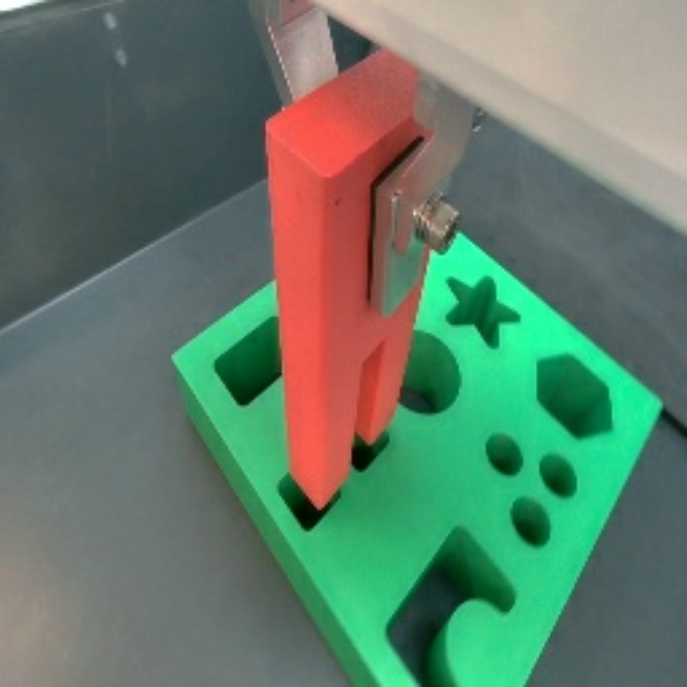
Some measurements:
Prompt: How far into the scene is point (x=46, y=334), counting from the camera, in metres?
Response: Approx. 0.331 metres

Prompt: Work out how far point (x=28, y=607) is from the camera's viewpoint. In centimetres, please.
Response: Approx. 23.5 centimetres

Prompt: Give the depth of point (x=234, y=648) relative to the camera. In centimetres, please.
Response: Approx. 23.2 centimetres

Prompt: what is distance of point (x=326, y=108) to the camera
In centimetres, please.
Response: Approx. 11.3 centimetres

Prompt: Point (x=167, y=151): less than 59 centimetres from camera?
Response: Yep

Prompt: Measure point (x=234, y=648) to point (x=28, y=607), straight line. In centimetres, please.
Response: Approx. 11.9 centimetres

